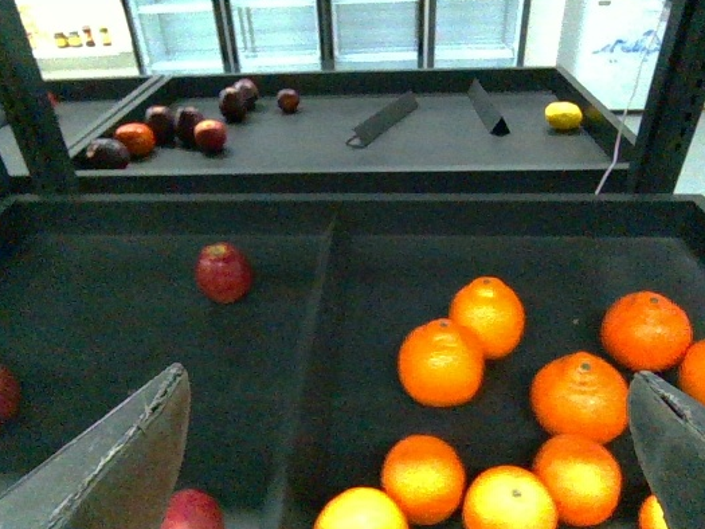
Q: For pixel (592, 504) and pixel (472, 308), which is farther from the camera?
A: Pixel (472, 308)
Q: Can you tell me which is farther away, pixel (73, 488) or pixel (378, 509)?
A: Pixel (378, 509)
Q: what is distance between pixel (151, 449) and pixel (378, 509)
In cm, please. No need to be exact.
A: 39 cm
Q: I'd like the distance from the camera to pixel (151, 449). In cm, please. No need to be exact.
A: 8 cm
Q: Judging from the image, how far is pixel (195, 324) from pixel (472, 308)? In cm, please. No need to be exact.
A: 38 cm
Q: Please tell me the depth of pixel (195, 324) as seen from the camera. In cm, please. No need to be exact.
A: 75 cm
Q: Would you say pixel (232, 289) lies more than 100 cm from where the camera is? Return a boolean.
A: False
